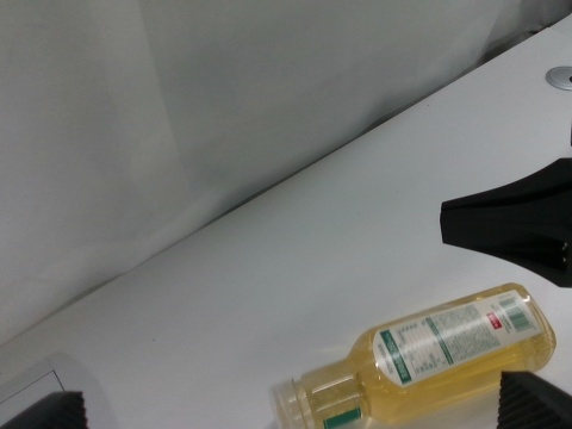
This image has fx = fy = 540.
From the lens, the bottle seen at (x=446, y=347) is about 34.7 centimetres away.
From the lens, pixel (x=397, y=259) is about 47.6 centimetres away.
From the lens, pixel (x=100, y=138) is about 41.3 centimetres away.
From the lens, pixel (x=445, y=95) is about 60.4 centimetres away.
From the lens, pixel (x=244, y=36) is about 44.3 centimetres away.
